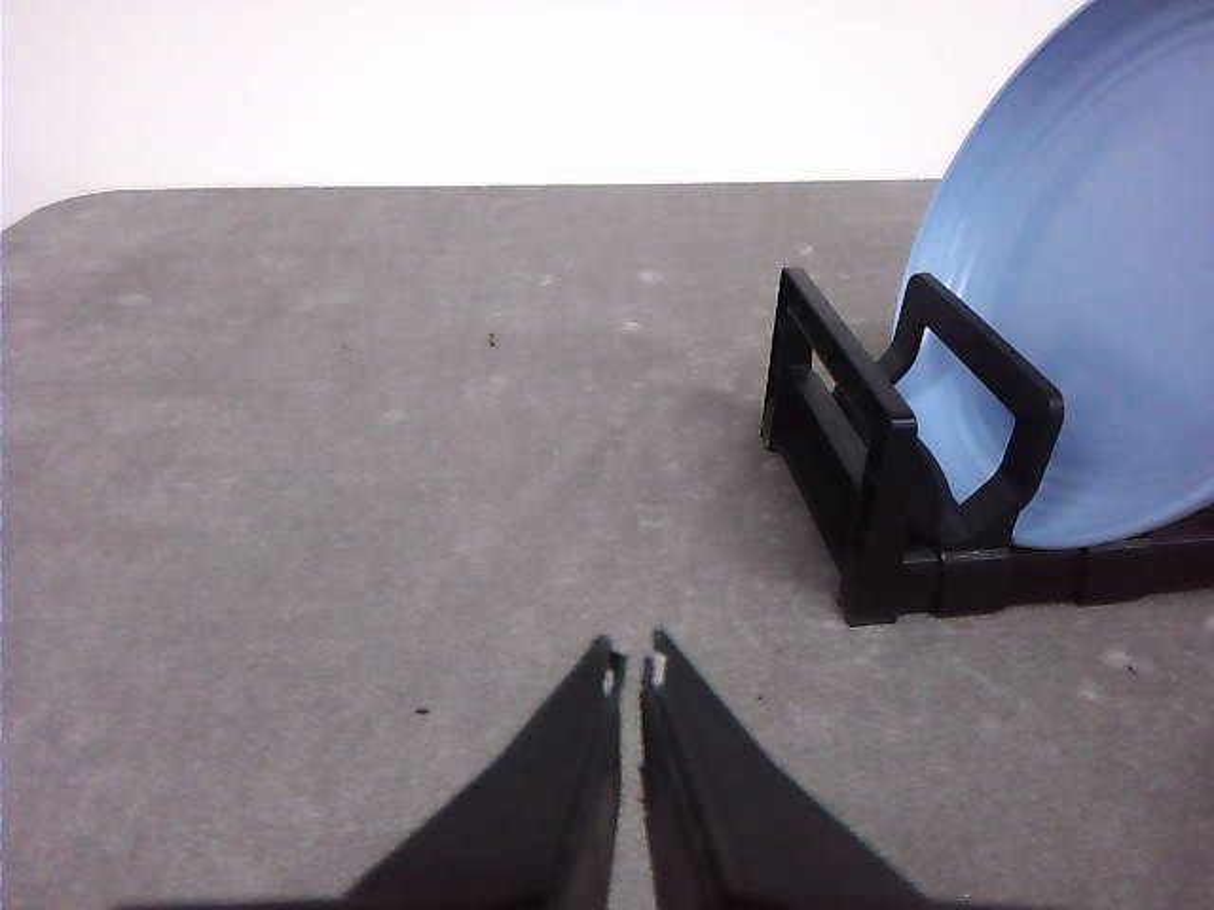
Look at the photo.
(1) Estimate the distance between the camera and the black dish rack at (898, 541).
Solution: 0.270 m
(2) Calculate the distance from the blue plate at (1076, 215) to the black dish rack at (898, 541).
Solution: 0.158 m
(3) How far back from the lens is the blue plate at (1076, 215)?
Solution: 0.330 m
